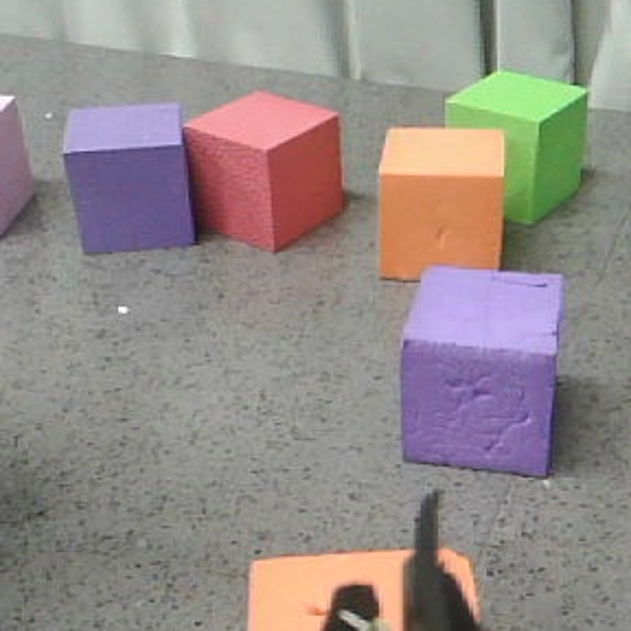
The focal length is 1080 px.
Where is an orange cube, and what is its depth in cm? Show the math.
Position in the image: (441, 174)
Opposite edges: (380, 203), (502, 203)
Size in the image = 502 - 380 = 122 px
Actual size ≈ 6.0 cm
Depth = focal length * actual size / size in the image = 1080 * 6.0 / 122 = 53.1 cm
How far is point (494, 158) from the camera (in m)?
0.538
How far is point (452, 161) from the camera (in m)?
0.537
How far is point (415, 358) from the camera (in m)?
0.407
